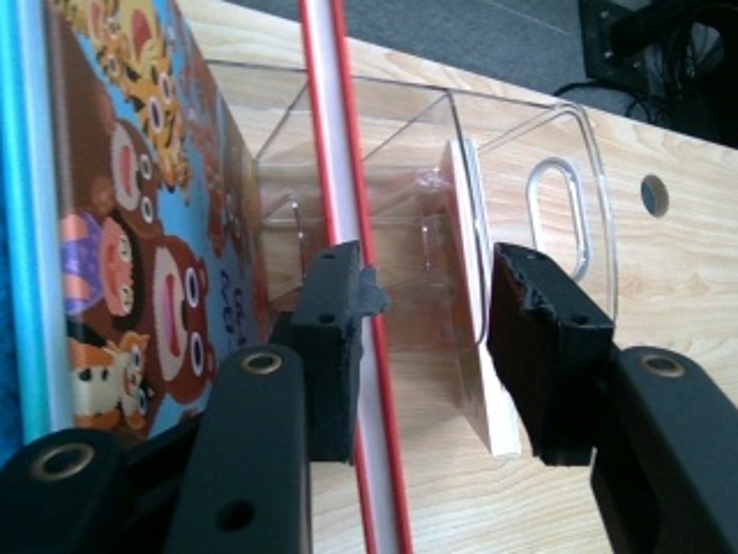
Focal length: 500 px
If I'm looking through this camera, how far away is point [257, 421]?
The depth is 60 mm.

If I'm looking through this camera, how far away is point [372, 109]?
The depth is 290 mm.

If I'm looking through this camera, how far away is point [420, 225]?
The depth is 405 mm.

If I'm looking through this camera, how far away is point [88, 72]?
The depth is 88 mm.

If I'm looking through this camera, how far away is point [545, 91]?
The depth is 1489 mm.

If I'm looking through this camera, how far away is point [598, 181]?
The depth is 286 mm.

